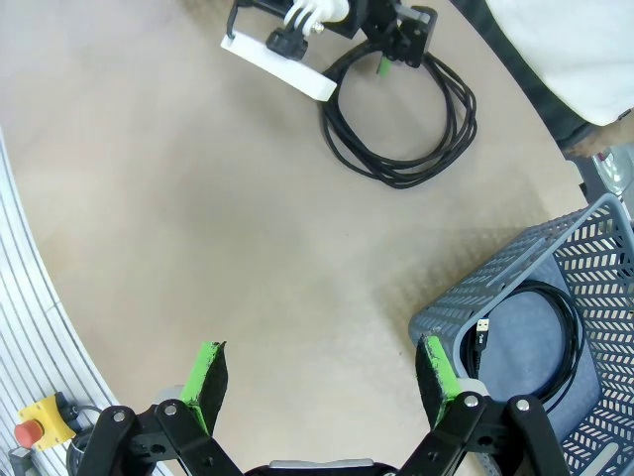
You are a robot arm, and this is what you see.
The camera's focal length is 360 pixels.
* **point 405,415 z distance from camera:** 33.6cm
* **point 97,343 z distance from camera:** 31.4cm
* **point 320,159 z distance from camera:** 34.9cm
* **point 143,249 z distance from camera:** 32.7cm
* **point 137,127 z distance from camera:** 33.6cm
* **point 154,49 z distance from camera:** 34.4cm
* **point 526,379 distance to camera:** 34.7cm
